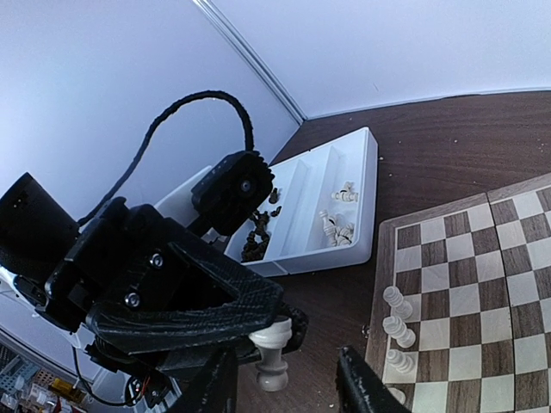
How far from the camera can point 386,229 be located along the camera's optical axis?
35.2 cm

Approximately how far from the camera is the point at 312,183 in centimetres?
58.0

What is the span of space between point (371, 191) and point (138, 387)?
585mm

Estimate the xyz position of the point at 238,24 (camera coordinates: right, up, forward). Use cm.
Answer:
(-11.4, 50.3, 70.9)

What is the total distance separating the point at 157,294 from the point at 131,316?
1.8 cm

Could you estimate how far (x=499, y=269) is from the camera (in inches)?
8.58

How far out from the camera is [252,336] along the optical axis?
91mm

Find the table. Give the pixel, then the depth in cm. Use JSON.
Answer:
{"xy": [448, 146], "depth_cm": 40.4}

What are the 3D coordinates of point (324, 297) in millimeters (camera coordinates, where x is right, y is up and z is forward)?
(59, -124, 373)

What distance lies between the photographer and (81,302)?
11.0 cm

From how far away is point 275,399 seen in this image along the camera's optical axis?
0.30 meters

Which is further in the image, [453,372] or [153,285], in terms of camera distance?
[453,372]

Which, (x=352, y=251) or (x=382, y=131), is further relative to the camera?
(x=382, y=131)

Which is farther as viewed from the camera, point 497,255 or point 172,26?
point 172,26

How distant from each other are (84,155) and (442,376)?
29.74 inches

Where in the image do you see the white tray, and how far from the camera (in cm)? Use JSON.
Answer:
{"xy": [319, 258], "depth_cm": 39.0}

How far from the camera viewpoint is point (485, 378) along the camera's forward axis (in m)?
0.17

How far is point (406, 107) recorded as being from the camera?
1.804ft

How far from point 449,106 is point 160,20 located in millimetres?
728
